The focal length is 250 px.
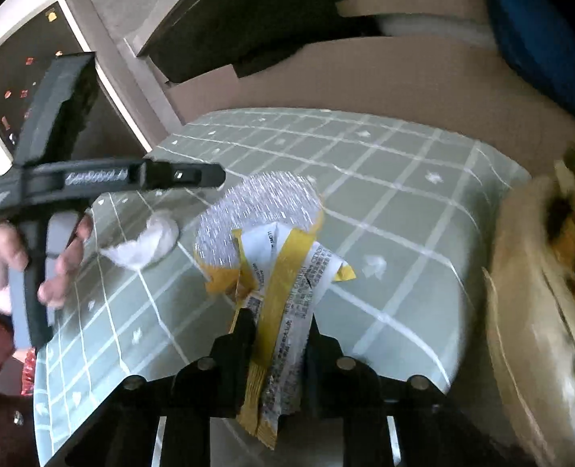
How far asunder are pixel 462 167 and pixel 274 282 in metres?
0.187

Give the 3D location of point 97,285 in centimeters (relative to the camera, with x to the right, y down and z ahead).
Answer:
(-21.7, 5.5, 21.6)

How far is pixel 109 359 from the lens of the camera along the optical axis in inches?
5.71

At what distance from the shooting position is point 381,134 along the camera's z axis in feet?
0.794

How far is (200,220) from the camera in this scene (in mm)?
228

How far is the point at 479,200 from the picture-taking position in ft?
0.483

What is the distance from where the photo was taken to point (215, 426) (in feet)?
0.331

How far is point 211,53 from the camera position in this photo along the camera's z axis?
38.7 centimetres

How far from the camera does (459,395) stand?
0.277 ft

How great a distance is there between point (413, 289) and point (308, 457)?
0.344ft

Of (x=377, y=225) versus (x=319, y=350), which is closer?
(x=319, y=350)

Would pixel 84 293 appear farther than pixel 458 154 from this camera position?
Yes

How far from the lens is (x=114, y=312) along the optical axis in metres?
0.179

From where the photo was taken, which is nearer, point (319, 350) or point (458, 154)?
point (319, 350)

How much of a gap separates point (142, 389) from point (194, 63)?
2.040ft

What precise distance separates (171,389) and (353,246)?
0.432ft

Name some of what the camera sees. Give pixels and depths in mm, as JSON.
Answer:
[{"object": "crumpled white tissue", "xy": [144, 245], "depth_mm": 184}, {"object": "green checked tablecloth", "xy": [398, 173], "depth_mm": 191}]

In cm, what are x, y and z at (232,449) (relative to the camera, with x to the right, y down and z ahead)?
(-2.8, 11.3, 9.0)
